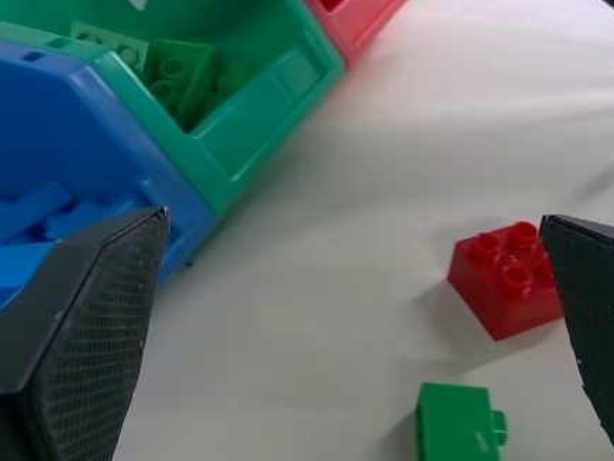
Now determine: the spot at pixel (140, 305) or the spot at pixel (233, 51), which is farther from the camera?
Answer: It would be the spot at pixel (233, 51).
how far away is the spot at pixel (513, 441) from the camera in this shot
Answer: That's 16.8cm.
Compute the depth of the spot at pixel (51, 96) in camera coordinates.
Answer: About 17.2cm from the camera.
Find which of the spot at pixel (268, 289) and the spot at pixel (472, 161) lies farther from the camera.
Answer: The spot at pixel (472, 161) lies farther out.
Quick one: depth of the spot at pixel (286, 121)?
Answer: Close to 23.4cm.
